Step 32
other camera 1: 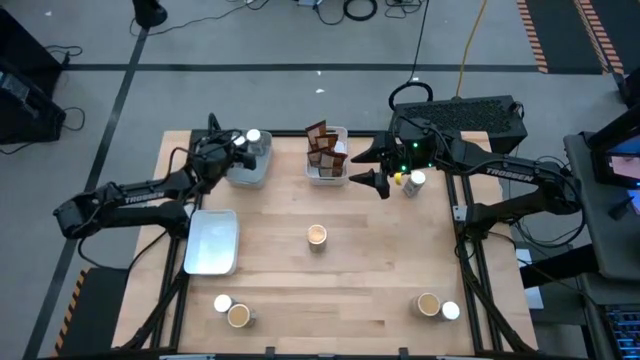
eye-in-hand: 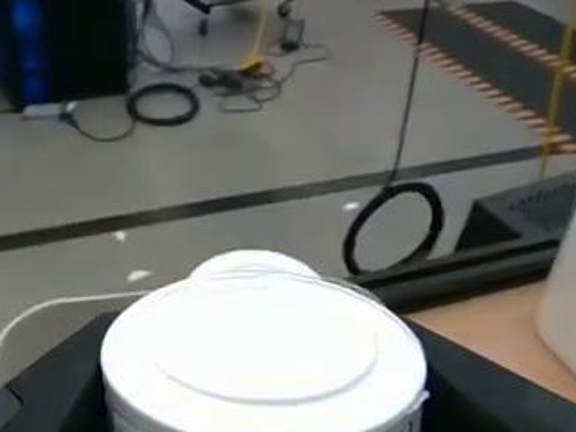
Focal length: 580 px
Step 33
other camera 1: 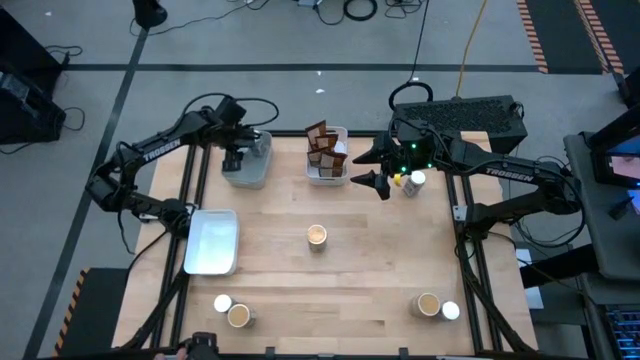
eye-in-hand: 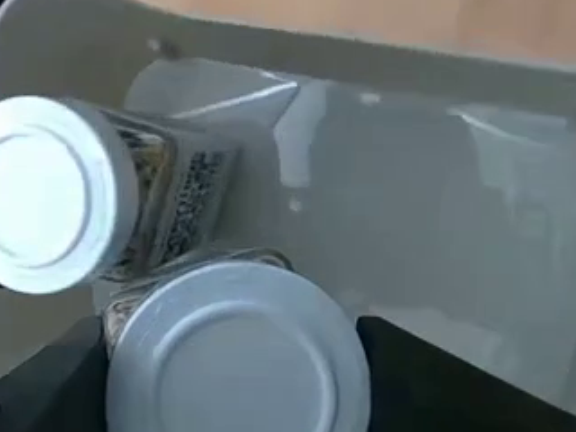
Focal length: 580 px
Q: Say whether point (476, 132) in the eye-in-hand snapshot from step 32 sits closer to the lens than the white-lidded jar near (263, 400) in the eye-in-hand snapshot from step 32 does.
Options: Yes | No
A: No
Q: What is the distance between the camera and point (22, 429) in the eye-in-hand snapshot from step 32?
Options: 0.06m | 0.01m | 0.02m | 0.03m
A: 0.06m
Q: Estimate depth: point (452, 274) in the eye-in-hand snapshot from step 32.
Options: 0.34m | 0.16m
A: 0.34m
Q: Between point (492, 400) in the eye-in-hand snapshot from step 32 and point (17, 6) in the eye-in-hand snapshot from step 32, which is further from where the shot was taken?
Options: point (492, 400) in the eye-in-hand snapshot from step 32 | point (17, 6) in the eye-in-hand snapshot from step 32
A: point (17, 6) in the eye-in-hand snapshot from step 32
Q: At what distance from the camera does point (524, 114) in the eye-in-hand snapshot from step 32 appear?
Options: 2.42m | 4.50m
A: 2.42m
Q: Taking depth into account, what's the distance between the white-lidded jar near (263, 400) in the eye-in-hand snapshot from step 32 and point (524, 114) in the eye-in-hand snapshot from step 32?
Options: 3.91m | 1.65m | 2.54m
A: 2.54m
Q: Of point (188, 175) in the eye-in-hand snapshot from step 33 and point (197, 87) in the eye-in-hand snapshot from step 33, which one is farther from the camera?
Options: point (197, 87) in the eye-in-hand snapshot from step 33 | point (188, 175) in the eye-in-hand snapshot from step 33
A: point (197, 87) in the eye-in-hand snapshot from step 33
